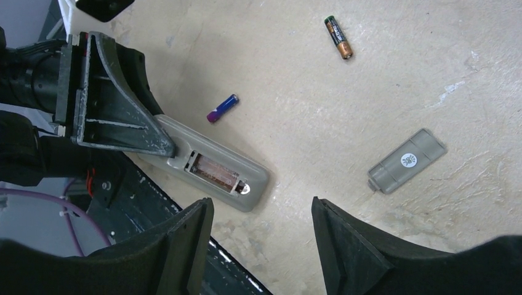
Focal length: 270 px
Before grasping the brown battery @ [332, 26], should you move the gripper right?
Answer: Yes
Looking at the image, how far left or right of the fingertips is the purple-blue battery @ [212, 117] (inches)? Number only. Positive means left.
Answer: 2.3
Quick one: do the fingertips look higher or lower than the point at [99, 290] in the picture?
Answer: Higher
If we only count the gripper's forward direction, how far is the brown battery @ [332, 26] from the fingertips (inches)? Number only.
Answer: 6.4
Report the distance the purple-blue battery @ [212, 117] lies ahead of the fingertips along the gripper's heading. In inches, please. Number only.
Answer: 6.1
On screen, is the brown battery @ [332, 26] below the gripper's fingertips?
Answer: No
